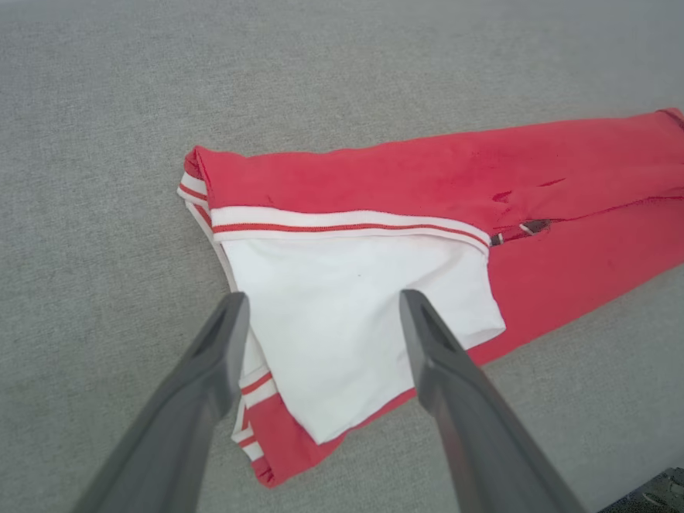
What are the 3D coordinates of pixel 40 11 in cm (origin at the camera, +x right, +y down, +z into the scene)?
(-24.7, -20.1, 29.5)

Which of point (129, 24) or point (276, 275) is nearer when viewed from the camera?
point (276, 275)

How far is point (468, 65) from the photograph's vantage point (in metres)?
0.335

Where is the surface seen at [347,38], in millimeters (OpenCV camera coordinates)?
(4, -186, 325)

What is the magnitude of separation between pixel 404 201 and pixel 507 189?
0.089 metres

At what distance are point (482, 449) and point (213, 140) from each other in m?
0.251

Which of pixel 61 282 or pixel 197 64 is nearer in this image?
pixel 61 282

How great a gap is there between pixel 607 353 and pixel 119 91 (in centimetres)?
39.4

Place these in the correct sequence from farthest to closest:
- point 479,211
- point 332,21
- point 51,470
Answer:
point 332,21, point 479,211, point 51,470

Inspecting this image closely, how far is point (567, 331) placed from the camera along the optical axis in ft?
0.865

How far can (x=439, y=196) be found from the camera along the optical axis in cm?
25.3

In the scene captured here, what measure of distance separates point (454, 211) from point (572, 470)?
0.186 m

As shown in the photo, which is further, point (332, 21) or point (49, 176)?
point (332, 21)

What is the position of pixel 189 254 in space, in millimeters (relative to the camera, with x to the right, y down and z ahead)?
(-92, -1, 225)

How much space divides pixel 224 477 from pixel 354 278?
0.419 ft

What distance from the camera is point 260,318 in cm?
19.8

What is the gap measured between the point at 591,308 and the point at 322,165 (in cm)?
19.9

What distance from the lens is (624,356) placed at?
27.0 cm

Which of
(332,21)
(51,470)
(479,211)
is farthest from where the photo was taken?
(332,21)

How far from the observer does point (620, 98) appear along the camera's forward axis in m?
0.361

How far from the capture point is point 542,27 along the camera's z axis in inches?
15.24

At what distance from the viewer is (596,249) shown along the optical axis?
10.41 inches

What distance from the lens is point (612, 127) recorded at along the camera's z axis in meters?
0.316
